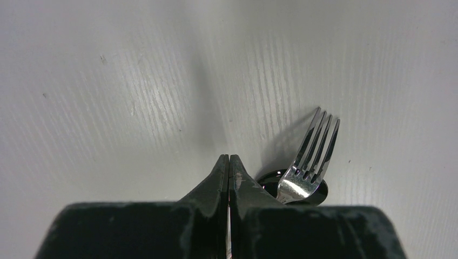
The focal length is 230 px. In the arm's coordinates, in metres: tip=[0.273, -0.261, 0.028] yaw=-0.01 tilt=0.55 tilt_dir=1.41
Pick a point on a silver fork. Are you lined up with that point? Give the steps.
Silver fork: at (301, 179)
Spot straight below the gripper: (227, 147)
Offset right in the picture ≈ 0.047 m
Offset up in the picture ≈ -0.016 m
Picture right, in the arm's axes = (cos(yaw), sin(yaw)) = (cos(-0.01), sin(-0.01)) = (1.000, -0.010)
Picture up, in the arm's axes = (-sin(yaw), cos(yaw)) = (0.010, 1.000)
Move = offset right × picture right + offset up × picture up = 0.047 × (1.000, -0.010) + (-0.016) × (0.010, 1.000) = (0.047, -0.016) m
Target = tip + move = (0.273, -0.261) + (0.047, -0.016) = (0.320, -0.277) m
Length of the move = √(0.047² + (-0.016)²) = 0.050 m
Lined up (within 0.02 m)? 0.050 ≥ 0.02, so no
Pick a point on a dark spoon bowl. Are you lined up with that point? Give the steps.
Dark spoon bowl: at (269, 179)
Spot straight below the gripper: (227, 147)
Offset right in the picture ≈ 0.030 m
Offset up in the picture ≈ -0.024 m
Picture right, in the arm's axes = (cos(yaw), sin(yaw)) = (cos(-0.01), sin(-0.01)) = (1.000, -0.010)
Picture up, in the arm's axes = (-sin(yaw), cos(yaw)) = (0.010, 1.000)
Move = offset right × picture right + offset up × picture up = 0.030 × (1.000, -0.010) + (-0.024) × (0.010, 1.000) = (0.030, -0.024) m
Target = tip + move = (0.273, -0.261) + (0.030, -0.024) = (0.303, -0.285) m
Length of the move = √(0.030² + (-0.024)²) = 0.038 m
Lined up (within 0.02 m)? 0.038 ≥ 0.02, so no
